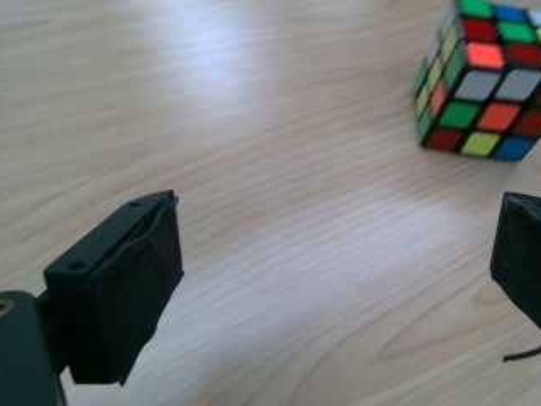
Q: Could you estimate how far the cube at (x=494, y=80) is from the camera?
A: 6.1 in.
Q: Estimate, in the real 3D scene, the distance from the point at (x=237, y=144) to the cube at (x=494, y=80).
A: 5.0 in.
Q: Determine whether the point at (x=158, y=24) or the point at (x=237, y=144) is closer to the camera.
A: The point at (x=237, y=144).
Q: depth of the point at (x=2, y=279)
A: 6.1 in.
